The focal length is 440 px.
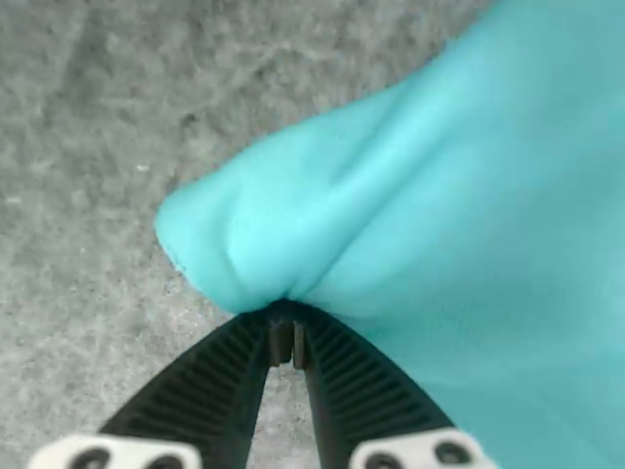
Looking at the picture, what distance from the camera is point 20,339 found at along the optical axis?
13.7 centimetres

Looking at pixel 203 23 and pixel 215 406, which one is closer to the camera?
pixel 215 406

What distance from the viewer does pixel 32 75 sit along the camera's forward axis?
120mm

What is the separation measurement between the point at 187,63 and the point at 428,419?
0.346 ft

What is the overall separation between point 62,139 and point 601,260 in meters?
0.156

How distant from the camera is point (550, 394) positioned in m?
0.138

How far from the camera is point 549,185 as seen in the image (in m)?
0.126

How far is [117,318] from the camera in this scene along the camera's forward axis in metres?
0.136

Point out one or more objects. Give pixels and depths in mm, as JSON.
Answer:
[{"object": "teal shirt", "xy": [439, 216], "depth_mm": 128}]

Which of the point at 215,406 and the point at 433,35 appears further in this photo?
the point at 433,35

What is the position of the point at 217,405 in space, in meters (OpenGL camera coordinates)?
(-0.018, -0.034, -0.088)

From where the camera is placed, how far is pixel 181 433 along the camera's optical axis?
8.0 centimetres

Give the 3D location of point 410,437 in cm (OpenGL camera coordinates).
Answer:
(1.8, -3.5, -7.6)

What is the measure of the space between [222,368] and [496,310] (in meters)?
0.085

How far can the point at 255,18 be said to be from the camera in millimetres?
120

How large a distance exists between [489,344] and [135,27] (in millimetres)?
136

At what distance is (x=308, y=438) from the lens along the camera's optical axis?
14.3 cm
